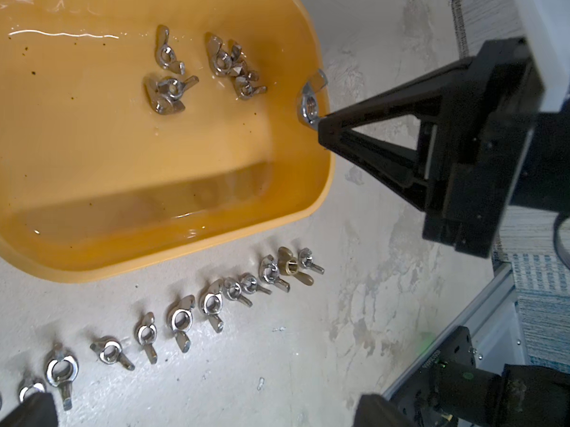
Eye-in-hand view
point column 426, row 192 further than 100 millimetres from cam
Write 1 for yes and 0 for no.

1

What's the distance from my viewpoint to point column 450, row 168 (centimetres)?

16.8 centimetres

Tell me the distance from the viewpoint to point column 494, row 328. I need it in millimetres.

631 millimetres

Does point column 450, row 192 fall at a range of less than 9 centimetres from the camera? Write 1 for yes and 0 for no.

0

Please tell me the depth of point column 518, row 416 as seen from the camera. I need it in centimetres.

40.9 centimetres

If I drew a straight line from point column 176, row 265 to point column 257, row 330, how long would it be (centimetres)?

10.0 centimetres

